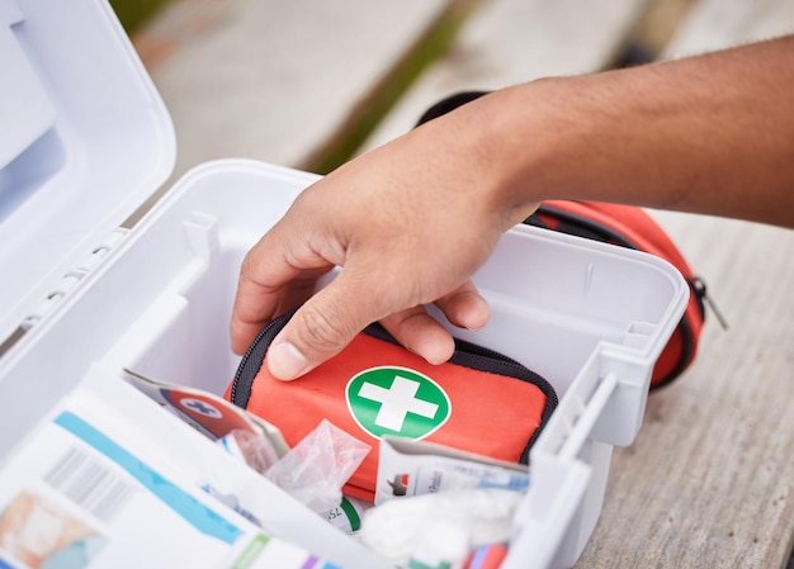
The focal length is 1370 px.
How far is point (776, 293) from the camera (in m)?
0.772
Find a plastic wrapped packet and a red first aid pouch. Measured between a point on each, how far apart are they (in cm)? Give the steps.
Plastic wrapped packet: pixel (318, 466), depth ~ 55.0 cm
Red first aid pouch: pixel (401, 399), depth ~ 57.6 cm
Offset across the image ~ 4.2 cm
Depth offset = 57.6 - 55.0 = 2.6 cm
Distance = sqrt(offset across the image**2 + depth offset**2) = sqrt(4.2**2 + 2.6**2) = 4.9 cm
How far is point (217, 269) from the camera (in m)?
0.650
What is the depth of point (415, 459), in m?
0.523
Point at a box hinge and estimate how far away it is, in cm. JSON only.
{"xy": [72, 278], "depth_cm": 59.6}
